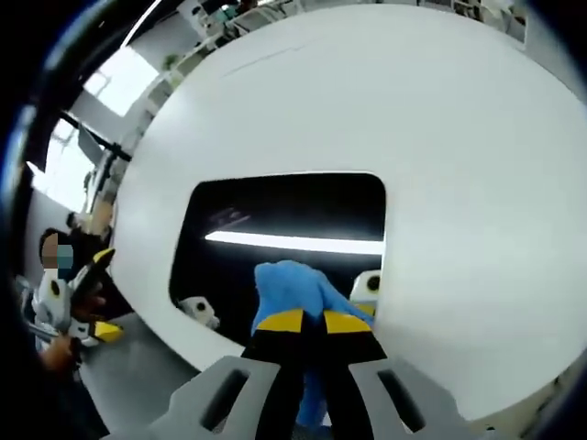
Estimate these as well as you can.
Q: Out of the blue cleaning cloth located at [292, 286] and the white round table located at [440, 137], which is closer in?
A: The blue cleaning cloth
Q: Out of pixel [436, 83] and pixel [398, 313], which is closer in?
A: Pixel [398, 313]
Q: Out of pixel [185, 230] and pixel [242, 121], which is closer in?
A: Pixel [185, 230]
